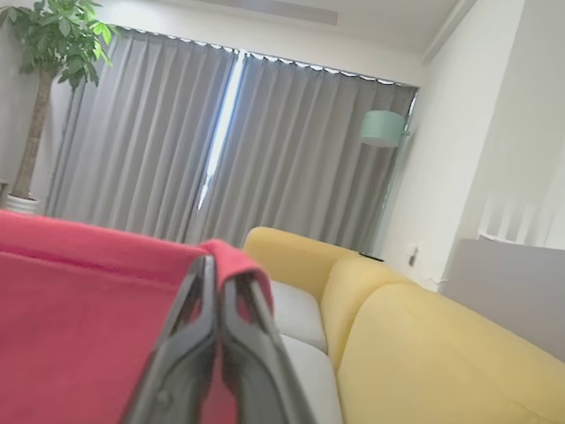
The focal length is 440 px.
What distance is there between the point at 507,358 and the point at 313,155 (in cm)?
306.3

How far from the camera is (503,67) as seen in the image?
1821 millimetres

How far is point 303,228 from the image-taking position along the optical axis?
3676mm

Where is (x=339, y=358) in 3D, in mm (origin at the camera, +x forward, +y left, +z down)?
(1617, -207, 534)

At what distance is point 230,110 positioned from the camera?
3741 millimetres

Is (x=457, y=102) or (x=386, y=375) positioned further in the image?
(x=457, y=102)

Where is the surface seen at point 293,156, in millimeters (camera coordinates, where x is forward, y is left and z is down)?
(3704, -79, -459)

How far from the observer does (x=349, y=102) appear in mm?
3697

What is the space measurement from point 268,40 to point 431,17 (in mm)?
1245

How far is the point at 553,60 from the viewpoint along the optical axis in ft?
5.835

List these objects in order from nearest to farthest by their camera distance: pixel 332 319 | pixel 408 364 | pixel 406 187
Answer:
pixel 408 364
pixel 332 319
pixel 406 187

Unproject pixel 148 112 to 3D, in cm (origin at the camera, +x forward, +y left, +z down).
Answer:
(378.6, 118.1, -88.1)

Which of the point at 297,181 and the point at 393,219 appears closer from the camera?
the point at 393,219

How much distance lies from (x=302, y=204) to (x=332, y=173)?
1.119ft

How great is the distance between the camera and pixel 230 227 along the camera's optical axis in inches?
146.21

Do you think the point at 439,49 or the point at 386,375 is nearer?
the point at 386,375

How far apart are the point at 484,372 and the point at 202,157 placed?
3.313m

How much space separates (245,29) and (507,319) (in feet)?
10.527

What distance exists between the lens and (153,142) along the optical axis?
3779 mm

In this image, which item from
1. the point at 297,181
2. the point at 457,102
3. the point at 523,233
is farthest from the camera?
the point at 297,181

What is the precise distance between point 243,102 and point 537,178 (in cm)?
248.3

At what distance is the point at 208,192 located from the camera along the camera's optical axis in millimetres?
3735

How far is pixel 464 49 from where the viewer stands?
256.6cm
